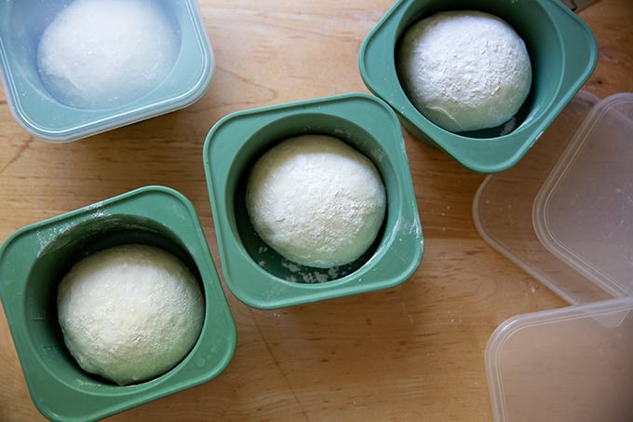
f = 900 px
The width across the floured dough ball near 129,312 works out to 9.8 cm.
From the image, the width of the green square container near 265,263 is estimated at 13.0 cm.
